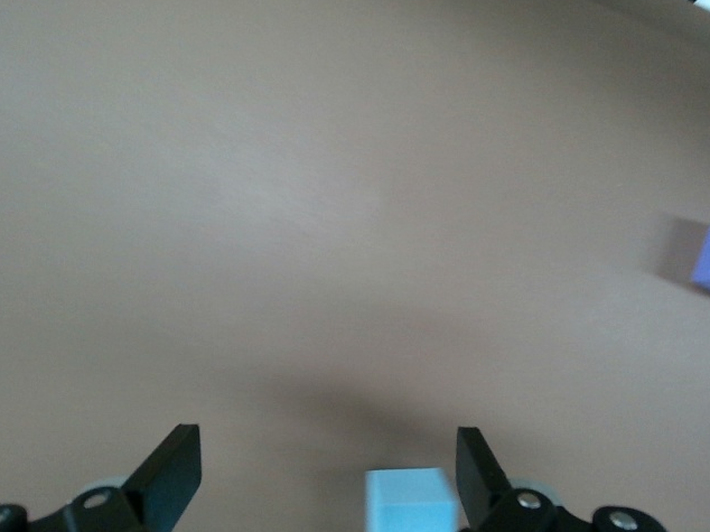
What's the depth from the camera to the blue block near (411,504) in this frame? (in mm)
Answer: 336 millimeters.
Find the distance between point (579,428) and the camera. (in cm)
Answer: 39.2 centimeters.
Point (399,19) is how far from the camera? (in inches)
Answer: 15.5 inches.
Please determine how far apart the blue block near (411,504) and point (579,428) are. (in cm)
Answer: 17.5 centimeters.
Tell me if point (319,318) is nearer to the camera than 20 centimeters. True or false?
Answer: False.
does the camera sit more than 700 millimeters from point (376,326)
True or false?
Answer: False.
